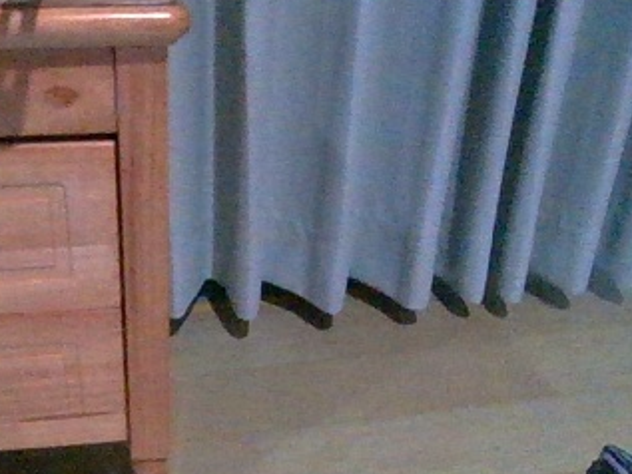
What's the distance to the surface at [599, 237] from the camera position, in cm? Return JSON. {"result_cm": 111.1}
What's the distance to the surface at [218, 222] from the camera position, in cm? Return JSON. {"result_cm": 96.5}
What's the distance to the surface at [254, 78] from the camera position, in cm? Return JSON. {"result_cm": 89.6}
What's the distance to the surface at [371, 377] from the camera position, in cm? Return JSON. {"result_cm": 105.4}
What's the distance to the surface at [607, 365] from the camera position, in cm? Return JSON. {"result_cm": 112.4}
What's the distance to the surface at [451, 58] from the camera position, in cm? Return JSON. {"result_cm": 91.7}
